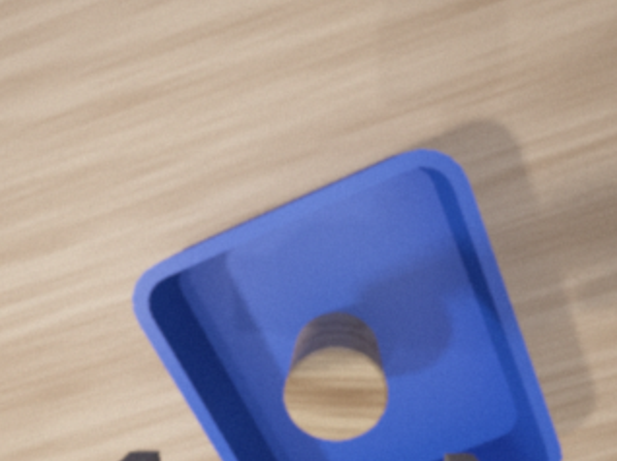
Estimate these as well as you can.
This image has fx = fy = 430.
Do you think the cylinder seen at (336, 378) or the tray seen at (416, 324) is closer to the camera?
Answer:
The cylinder.
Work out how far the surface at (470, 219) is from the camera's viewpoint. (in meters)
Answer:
Roughly 0.146 m.
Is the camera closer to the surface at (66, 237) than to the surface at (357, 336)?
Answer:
No.
